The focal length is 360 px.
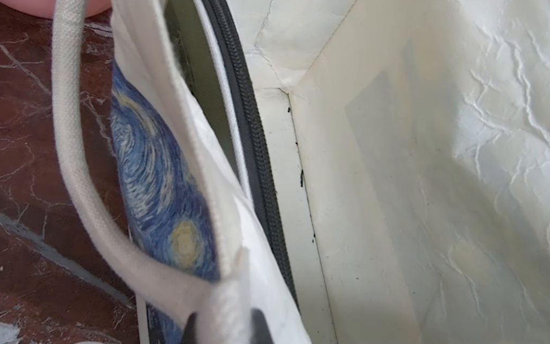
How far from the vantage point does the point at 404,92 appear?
0.856ft

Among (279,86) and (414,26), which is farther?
(279,86)

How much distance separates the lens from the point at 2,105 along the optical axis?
10.66 inches

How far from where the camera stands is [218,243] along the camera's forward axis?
0.088 meters

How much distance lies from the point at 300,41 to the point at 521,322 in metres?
0.233

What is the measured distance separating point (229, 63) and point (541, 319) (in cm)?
19.4

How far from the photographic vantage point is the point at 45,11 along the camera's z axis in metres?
0.304

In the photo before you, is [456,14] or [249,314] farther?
[456,14]

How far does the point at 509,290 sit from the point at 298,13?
0.219 metres

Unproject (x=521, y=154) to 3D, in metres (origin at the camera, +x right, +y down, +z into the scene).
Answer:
(0.127, -0.011, 0.210)

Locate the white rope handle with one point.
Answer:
(73, 56)

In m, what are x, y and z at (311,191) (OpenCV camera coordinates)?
(0.031, 0.014, 0.349)

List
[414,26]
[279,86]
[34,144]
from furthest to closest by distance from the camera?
[279,86]
[34,144]
[414,26]

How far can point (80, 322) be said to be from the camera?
9.66 inches

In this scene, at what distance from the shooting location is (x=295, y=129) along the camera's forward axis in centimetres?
36.7

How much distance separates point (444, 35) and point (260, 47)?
149 millimetres

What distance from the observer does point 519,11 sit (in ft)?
0.660

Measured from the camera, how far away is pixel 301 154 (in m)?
0.359
